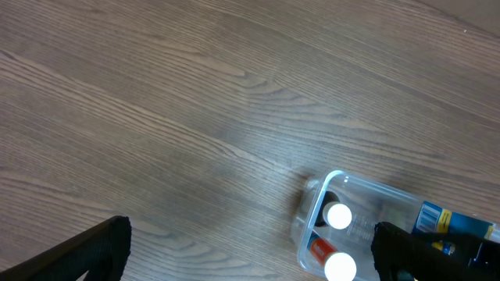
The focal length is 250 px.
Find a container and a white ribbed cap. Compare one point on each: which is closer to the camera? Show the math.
Container: at (379, 203), depth ≈ 42.2 cm
White ribbed cap: at (341, 264), depth ≈ 27.0 cm
Comparison: 27.0 < 42.2
Closer to the camera: white ribbed cap
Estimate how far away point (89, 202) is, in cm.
38.3
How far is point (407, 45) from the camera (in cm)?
45.5
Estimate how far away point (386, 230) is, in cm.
8.7
